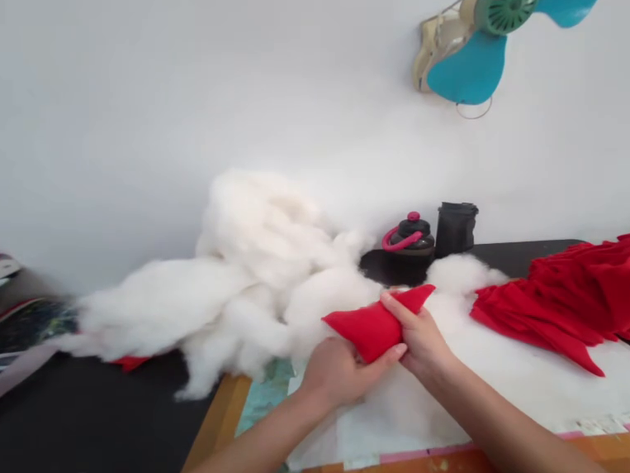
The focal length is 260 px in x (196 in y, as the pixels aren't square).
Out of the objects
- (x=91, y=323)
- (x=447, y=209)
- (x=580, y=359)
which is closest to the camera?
(x=580, y=359)

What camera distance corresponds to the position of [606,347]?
1.057ft

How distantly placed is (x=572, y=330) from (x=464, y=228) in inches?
12.19

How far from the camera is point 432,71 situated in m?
0.350

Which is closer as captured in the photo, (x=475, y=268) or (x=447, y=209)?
(x=475, y=268)

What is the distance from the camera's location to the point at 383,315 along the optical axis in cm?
29.2

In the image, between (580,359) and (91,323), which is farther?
(91,323)

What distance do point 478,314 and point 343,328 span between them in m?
0.286

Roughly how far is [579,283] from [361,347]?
0.378 meters

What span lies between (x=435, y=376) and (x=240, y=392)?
0.850ft

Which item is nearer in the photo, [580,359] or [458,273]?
[580,359]

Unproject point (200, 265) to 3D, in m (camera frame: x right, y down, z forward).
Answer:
(-0.176, 0.062, 0.453)

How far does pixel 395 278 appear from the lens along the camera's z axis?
0.686 m

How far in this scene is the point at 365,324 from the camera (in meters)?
0.276

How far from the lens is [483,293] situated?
42.0cm

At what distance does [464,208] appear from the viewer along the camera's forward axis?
1.732 feet

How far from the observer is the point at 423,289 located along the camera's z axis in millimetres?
323

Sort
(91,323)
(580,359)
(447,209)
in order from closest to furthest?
(580,359), (91,323), (447,209)

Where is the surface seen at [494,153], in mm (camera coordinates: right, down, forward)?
(409, -253, 543)

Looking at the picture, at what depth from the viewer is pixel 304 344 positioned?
0.353 meters

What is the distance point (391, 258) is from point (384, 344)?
1.452ft

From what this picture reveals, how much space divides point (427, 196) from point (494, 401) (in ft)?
1.738

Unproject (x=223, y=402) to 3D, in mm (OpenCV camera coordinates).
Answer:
(-114, 283, 350)
